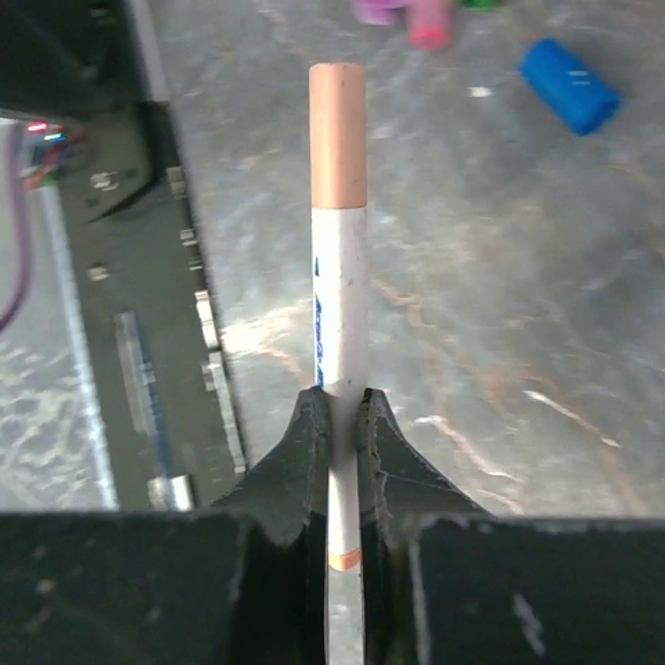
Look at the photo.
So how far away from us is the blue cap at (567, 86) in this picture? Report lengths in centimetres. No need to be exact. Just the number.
18
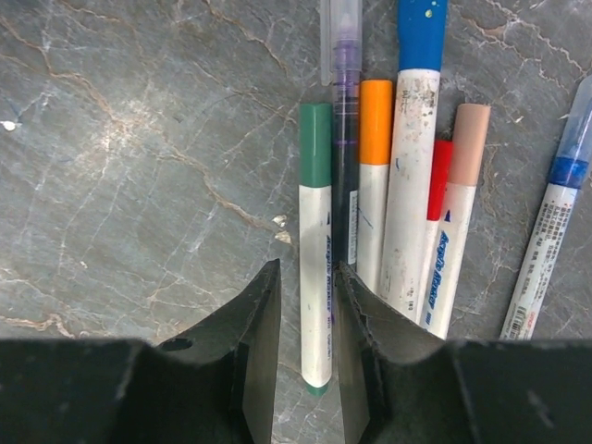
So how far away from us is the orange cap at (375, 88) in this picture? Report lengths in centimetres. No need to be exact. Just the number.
14
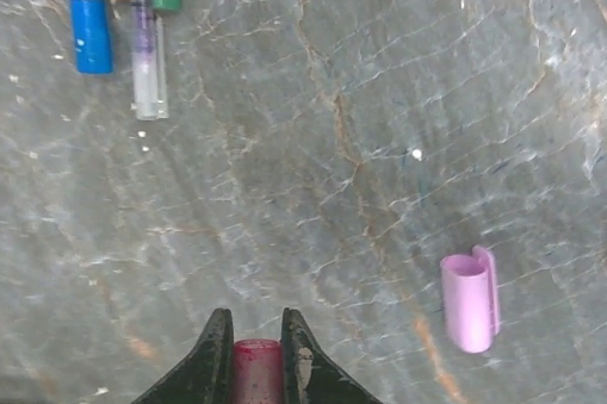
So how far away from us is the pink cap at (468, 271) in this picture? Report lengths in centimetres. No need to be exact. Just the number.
21
